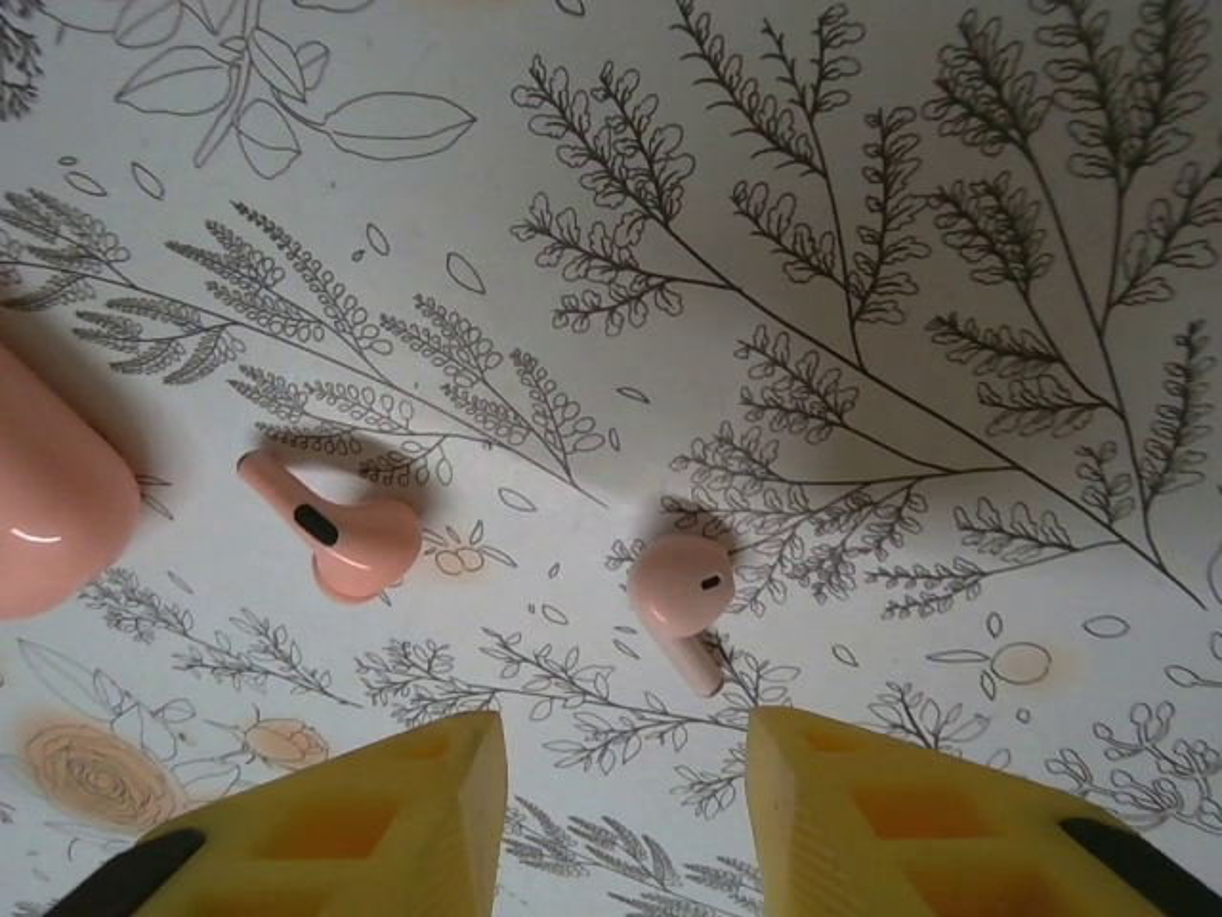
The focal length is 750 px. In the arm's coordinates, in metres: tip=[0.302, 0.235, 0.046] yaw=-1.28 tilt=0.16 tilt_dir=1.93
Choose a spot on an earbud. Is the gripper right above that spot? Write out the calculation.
Earbud: at (680, 583)
Where the gripper would land: (650, 608)
Gap right in the picture: about 0.005 m
Gap up in the picture: about 0.005 m
Picture right, in the arm's axes = (cos(yaw), sin(yaw)) = (cos(-1.28), sin(-1.28)) = (0.287, -0.958)
Picture up, in the arm's axes = (-sin(yaw), cos(yaw)) = (0.958, 0.287)
Move = gap right * picture right + gap up * picture up = 0.005 * (0.287, -0.958) + 0.005 * (0.958, 0.287) = (0.006, -0.003) m
Target = tip + move = (0.302, 0.235) + (0.006, -0.003) = (0.308, 0.232) m
Distance to move = sqrt(0.006^2 + (-0.003)^2) = 0.007 m
Lined up (within 0.02 m)? 0.007 < 0.02, so yes
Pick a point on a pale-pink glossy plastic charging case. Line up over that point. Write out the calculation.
Pale-pink glossy plastic charging case: at (69, 491)
Where the gripper would land: (650, 608)
Gap right in the picture: about -0.090 m
Gap up in the picture: about 0.020 m
Picture right, in the arm's axes = (cos(yaw), sin(yaw)) = (cos(-1.28), sin(-1.28)) = (0.287, -0.958)
Picture up, in the arm's axes = (-sin(yaw), cos(yaw)) = (0.958, 0.287)
Move = gap right * picture right + gap up * picture up = -0.090 * (0.287, -0.958) + 0.020 * (0.958, 0.287) = (-0.007, 0.092) m
Target = tip + move = (0.302, 0.235) + (-0.007, 0.092) = (0.295, 0.327) m
Distance to move = sqrt((-0.007)^2 + 0.092^2) = 0.092 m
Lined up before moving (within 0.02 m)? 0.092 >= 0.02, so no
